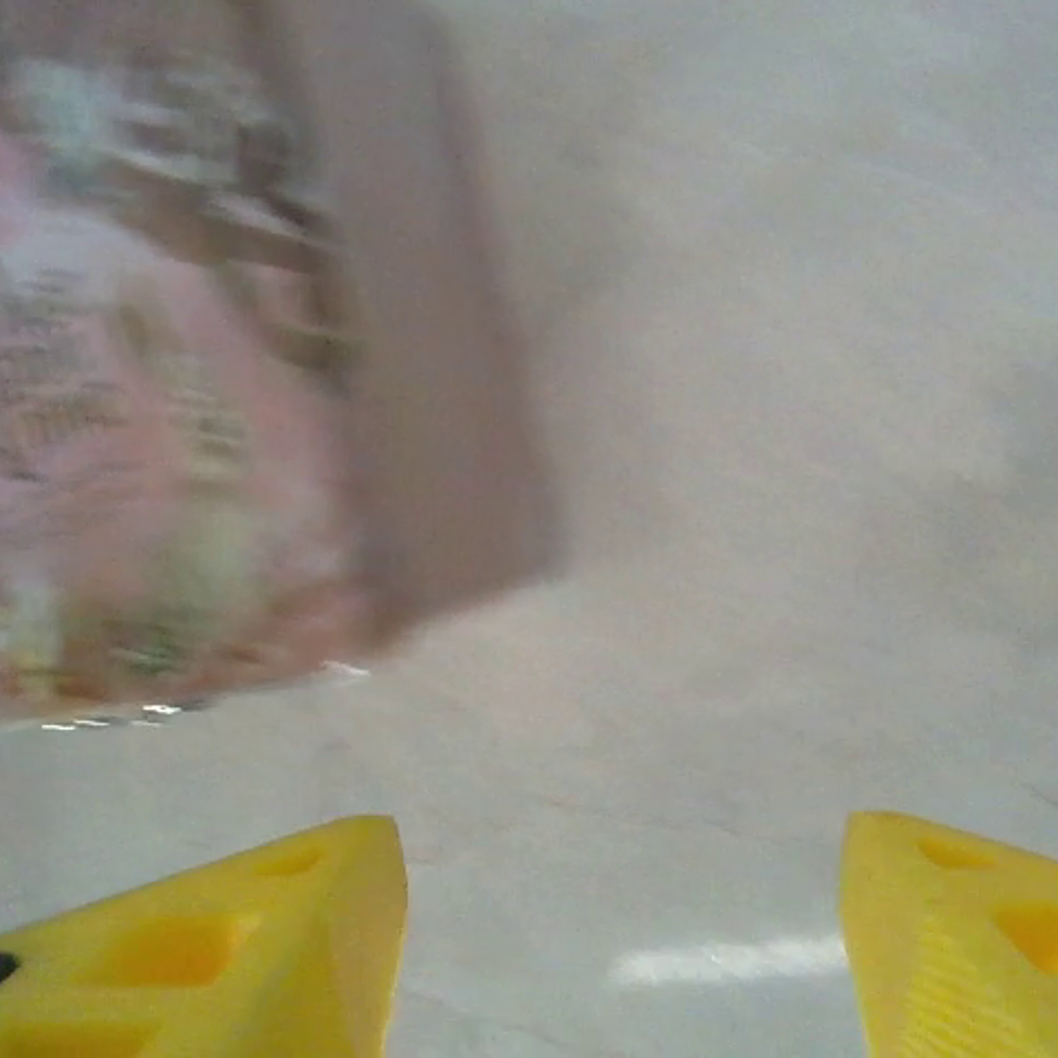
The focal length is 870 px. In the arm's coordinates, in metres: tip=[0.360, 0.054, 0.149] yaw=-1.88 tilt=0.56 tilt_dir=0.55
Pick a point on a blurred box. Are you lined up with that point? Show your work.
Blurred box: at (153, 373)
Where the gripper would land: (852, 621)
Error right in the picture ≈ -0.137 m
Error up in the picture ≈ 0.061 m
Picture right, in the arm's axes = (cos(yaw), sin(yaw)) = (cos(-1.88), sin(-1.88)) = (-0.304, -0.953)
Picture up, in the arm's axes = (-sin(yaw), cos(yaw)) = (0.953, -0.304)
Move = error right × picture right + error up × picture up = -0.137 × (-0.304, -0.953) + 0.061 × (0.953, -0.304) = (0.100, 0.112) m
New position = tip + move = (0.360, 0.054) + (0.100, 0.112) = (0.460, 0.166) m
Length of the move = √(0.100² + 0.112²) = 0.150 m
Lined up (within 0.02 m)? 0.150 ≥ 0.02, so no
